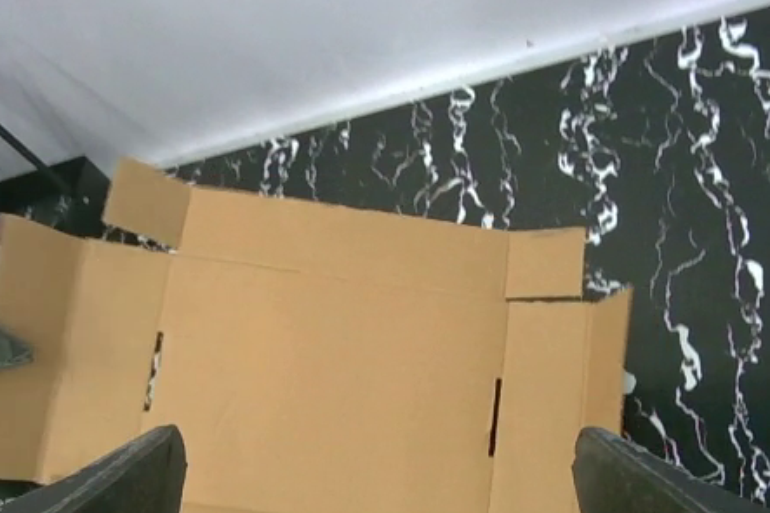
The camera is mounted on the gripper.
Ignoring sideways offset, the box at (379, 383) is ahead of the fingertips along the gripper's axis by 22.7 cm.
